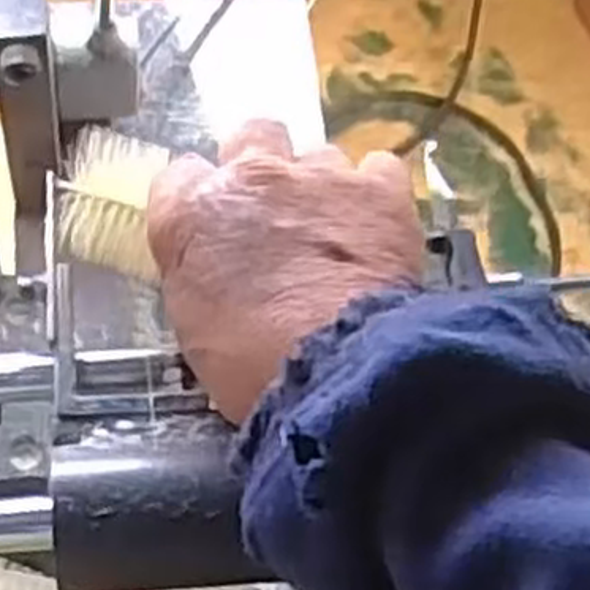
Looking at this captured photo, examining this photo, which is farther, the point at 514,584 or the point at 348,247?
the point at 348,247

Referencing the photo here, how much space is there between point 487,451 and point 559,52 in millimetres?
1180

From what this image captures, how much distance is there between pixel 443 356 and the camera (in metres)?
0.289

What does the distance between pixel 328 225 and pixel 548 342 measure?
72 millimetres

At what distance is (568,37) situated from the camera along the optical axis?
4.649ft

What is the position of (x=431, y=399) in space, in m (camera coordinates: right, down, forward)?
(0.032, 0.025, 0.290)

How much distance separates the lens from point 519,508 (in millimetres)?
283

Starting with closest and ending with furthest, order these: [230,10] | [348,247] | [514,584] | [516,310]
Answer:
[514,584]
[516,310]
[348,247]
[230,10]

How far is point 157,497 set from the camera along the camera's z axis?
337 mm

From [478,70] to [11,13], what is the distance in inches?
41.55

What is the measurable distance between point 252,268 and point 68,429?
7.9 centimetres

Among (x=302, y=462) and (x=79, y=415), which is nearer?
(x=302, y=462)

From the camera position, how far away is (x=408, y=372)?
0.289m

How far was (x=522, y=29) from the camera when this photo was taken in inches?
55.83

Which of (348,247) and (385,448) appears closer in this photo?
(385,448)

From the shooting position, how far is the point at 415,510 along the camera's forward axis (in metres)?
0.290

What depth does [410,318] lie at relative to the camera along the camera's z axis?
0.305 meters

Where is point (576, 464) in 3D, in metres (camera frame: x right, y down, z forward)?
(0.066, 0.041, 0.297)

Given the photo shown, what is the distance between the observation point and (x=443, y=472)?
290mm

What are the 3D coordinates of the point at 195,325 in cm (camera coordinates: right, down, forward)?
(-2.8, 0.9, 34.0)

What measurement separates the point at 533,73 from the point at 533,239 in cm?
21.2

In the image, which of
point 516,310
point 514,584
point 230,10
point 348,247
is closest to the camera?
point 514,584

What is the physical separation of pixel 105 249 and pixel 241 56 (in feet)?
0.656
